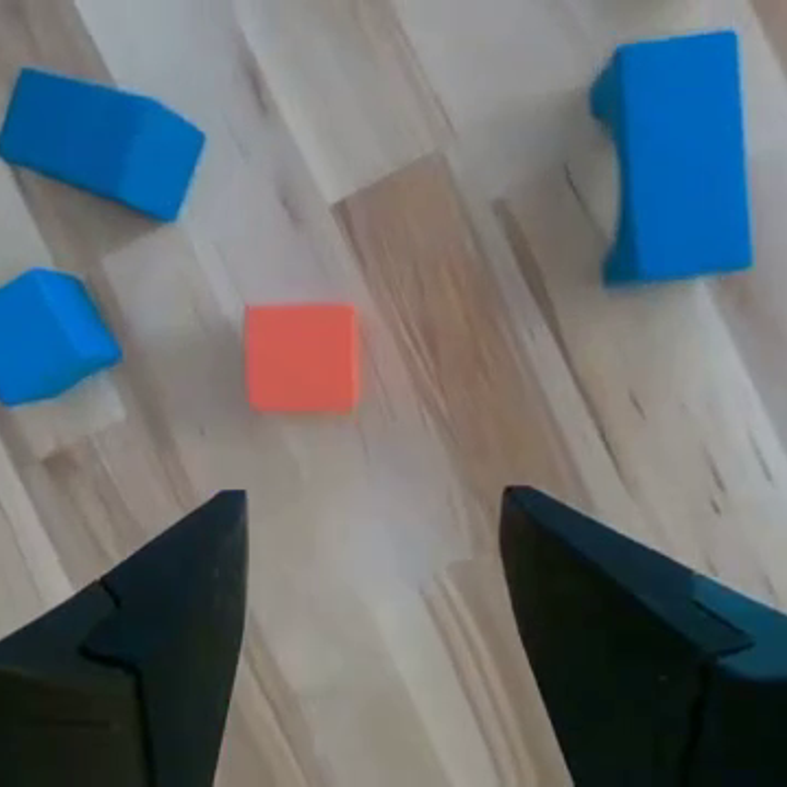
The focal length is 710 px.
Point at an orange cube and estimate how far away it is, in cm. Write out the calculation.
Location: (298, 335)
Edge pixels: (245, 358), (357, 358)
Size in pixels = 357 - 245 = 112 px
Actual size ≈ 3.1 cm
Depth = focal length * actual size / size in pixels = 710 * 3.1 / 112 = 19.7 cm
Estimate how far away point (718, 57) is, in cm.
17.7
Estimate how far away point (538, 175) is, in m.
0.215
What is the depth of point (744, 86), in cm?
20.7
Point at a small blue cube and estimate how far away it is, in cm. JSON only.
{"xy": [36, 331], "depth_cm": 20.3}
